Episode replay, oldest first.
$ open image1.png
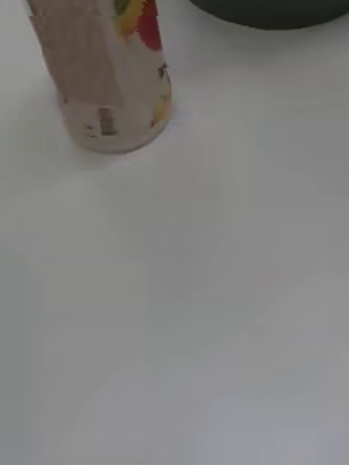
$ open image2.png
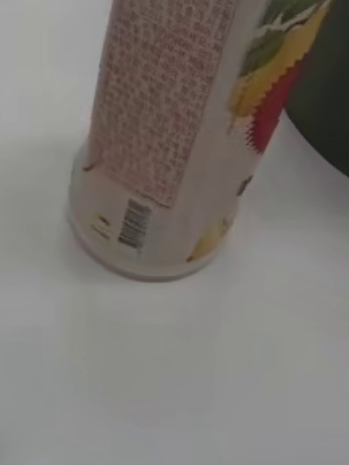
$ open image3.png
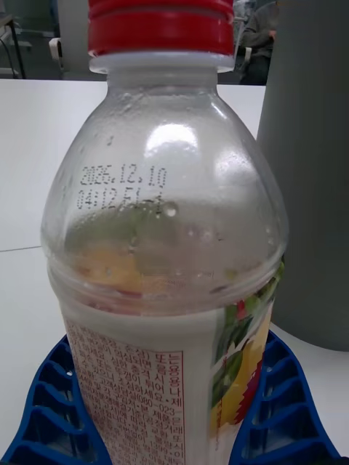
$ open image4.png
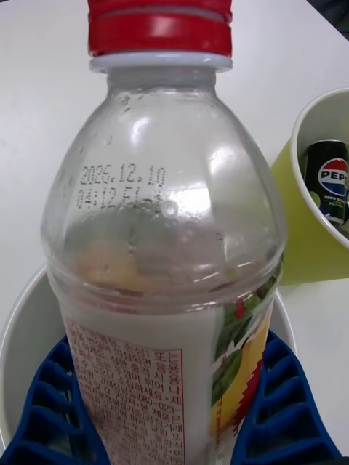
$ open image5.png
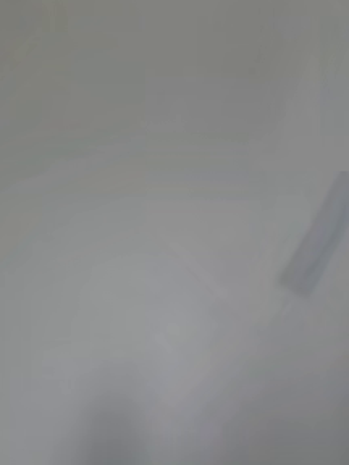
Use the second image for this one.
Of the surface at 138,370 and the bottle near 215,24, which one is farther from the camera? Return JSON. {"answer": "surface at 138,370"}
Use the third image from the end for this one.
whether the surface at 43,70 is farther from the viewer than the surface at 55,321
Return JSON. {"answer": true}
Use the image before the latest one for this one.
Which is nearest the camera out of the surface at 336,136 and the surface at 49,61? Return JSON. {"answer": "surface at 336,136"}
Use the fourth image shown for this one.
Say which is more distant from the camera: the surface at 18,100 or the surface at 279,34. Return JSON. {"answer": "surface at 279,34"}
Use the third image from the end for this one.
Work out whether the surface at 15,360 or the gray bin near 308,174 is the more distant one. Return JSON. {"answer": "surface at 15,360"}
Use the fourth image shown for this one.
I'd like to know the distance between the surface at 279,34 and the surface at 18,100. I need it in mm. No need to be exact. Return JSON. {"answer_mm": 553}
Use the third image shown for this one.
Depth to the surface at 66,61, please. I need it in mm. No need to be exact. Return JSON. {"answer_mm": 2259}
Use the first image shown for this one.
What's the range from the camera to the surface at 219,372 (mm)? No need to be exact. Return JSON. {"answer_mm": 317}
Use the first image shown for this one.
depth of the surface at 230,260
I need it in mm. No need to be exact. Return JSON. {"answer_mm": 340}
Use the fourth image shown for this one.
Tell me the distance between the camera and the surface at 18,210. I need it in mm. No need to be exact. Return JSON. {"answer_mm": 423}
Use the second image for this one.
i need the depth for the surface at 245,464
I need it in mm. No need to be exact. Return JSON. {"answer_mm": 220}
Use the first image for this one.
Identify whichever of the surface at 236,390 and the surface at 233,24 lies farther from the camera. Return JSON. {"answer": "surface at 233,24"}
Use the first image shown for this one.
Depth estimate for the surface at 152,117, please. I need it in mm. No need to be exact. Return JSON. {"answer_mm": 358}
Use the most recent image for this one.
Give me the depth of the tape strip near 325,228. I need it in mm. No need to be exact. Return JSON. {"answer_mm": 373}
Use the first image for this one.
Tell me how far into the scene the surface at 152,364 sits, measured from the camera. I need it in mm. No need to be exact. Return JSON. {"answer_mm": 321}
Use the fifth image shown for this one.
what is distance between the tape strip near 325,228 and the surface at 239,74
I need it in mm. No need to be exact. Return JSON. {"answer_mm": 114}
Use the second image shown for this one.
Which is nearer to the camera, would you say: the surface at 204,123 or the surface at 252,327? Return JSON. {"answer": "surface at 204,123"}
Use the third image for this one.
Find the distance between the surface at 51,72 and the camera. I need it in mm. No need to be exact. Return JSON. {"answer_mm": 2609}
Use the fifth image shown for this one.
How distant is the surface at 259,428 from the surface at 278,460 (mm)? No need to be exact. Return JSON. {"answer_mm": 18}
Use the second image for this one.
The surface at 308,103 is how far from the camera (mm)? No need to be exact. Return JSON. {"answer_mm": 308}
